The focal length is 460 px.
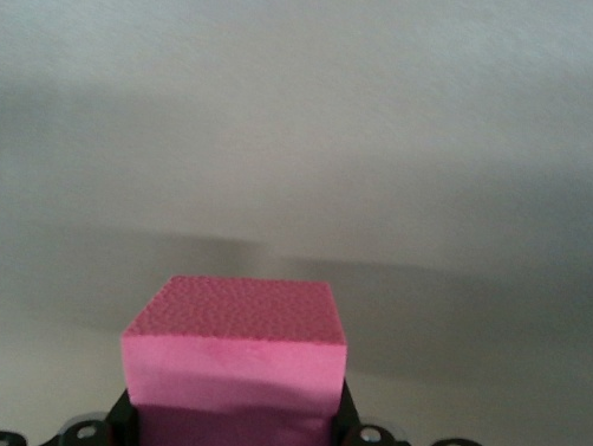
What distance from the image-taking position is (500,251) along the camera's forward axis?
0.246 m

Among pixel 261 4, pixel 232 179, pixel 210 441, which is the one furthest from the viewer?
pixel 232 179

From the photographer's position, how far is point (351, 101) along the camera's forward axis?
225 mm

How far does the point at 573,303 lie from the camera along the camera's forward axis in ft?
0.834

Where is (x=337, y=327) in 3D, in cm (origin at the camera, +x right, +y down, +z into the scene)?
(1.1, 3.0, 13.0)

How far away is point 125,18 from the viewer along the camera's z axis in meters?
0.215

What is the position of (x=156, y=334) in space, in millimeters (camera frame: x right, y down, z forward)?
(-37, 30, 119)

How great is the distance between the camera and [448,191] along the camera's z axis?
237mm

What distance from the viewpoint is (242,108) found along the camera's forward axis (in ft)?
0.742

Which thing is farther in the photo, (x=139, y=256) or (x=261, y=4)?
(x=139, y=256)

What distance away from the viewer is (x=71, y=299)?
0.257 metres

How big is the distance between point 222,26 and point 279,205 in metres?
0.091

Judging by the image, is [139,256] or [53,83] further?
[139,256]

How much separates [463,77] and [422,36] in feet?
0.091

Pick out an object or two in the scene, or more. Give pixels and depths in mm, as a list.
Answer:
- pink cube (234, 387): 121 mm

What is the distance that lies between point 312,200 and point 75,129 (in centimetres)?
12.8

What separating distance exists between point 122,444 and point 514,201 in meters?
0.210

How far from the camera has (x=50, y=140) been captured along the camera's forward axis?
0.758 ft
